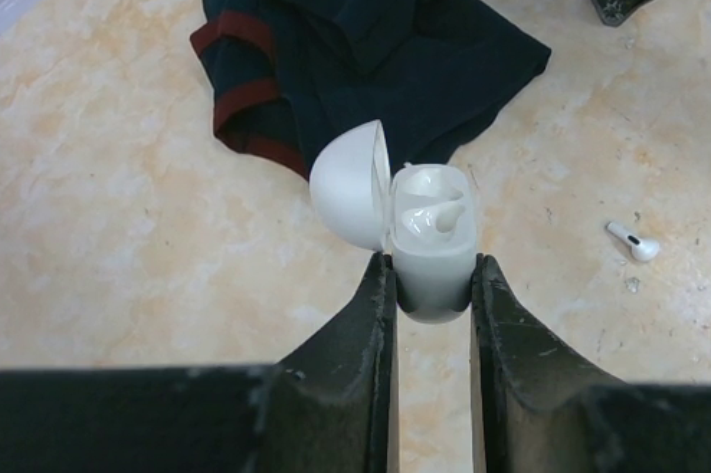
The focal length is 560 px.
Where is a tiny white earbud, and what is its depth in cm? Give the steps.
Pixel: (646, 248)
Edges: (610, 234), (655, 254)
Size in pixels = sqrt((655 - 610)^2 + (254 - 234)^2) = 49 px
Real size ≈ 2.9 cm
Distance from the camera = focal length * real size / size in pixels = 560 * 2.9 / 49 = 33.1 cm
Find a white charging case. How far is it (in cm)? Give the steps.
Pixel: (416, 214)
Edges: (372, 249), (459, 170)
Size in pixels = sqrt((459 - 372)^2 + (249 - 170)^2) = 118 px
Real size ≈ 2.8 cm
Distance from the camera = focal length * real size / size in pixels = 560 * 2.8 / 118 = 13.3 cm
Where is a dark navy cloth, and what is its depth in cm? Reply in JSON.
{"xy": [338, 28], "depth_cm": 35.1}
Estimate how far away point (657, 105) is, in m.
0.372
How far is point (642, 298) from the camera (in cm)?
33.1
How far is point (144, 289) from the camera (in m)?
0.382
